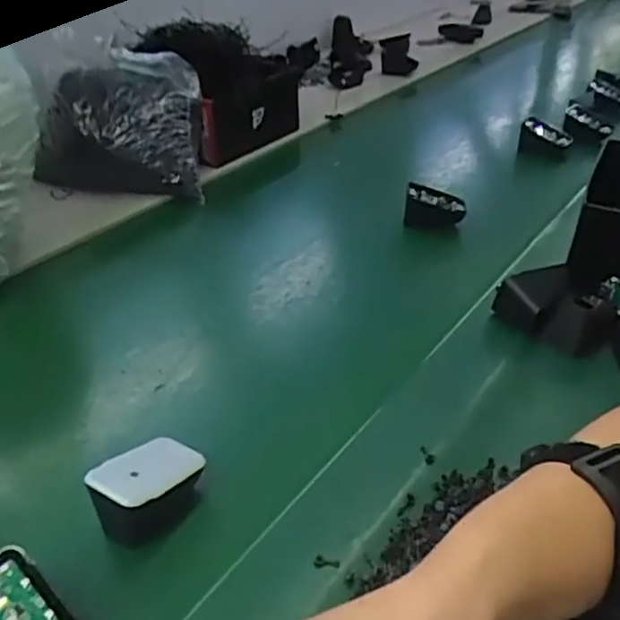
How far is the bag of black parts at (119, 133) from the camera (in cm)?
75.3
